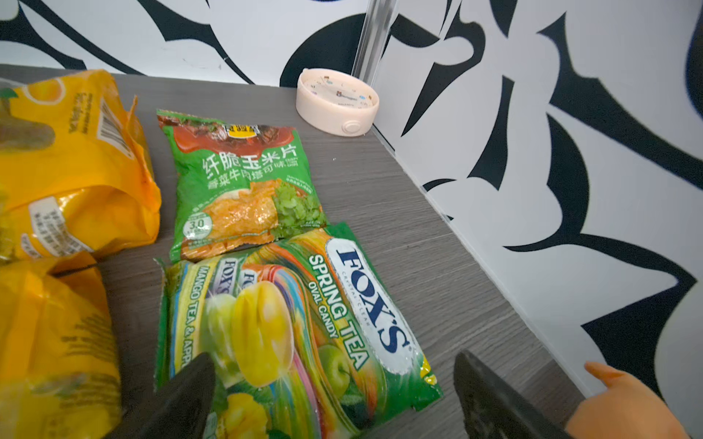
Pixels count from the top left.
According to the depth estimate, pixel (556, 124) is 24.0 centimetres from the camera.
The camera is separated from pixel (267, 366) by 12.6 centimetres.
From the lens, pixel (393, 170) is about 33.2 centimetres away.
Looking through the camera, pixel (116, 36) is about 32.2 centimetres away.
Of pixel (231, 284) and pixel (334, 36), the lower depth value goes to pixel (231, 284).
